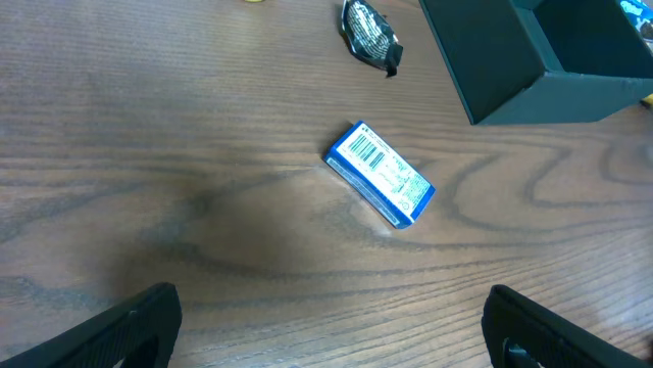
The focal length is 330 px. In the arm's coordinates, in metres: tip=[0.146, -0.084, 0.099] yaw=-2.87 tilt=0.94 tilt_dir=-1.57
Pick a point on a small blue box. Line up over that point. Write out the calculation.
Small blue box: at (384, 178)
Where the gripper would land: (259, 319)
Error right in the picture ≈ 0.073 m
Error up in the picture ≈ 0.092 m
Picture right, in the arm's axes = (cos(yaw), sin(yaw)) = (cos(-2.87), sin(-2.87)) = (-0.963, -0.268)
Picture up, in the arm's axes = (-sin(yaw), cos(yaw)) = (0.268, -0.963)
Move = error right × picture right + error up × picture up = 0.073 × (-0.963, -0.268) + 0.092 × (0.268, -0.963) = (-0.046, -0.108) m
Goal = tip + move = (0.146, -0.084) + (-0.046, -0.108) = (0.100, -0.192) m
Length of the move = √((-0.046)² + (-0.108)²) = 0.117 m
Lined up already (within 0.02 m)? 0.117 ≥ 0.02, so no
